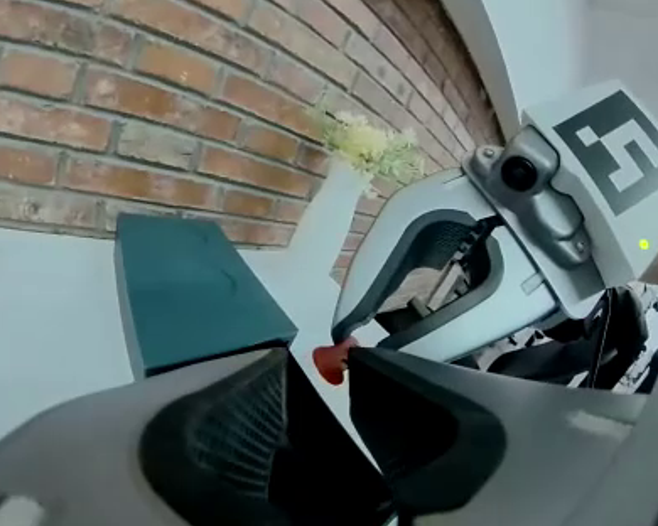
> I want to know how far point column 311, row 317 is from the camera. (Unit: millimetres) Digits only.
419
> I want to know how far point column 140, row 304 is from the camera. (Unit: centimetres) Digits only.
19.2
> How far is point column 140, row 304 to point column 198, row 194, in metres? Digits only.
0.247
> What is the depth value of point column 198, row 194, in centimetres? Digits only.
38.0
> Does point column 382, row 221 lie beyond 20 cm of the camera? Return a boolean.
False
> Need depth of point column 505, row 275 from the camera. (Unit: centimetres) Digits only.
11.2
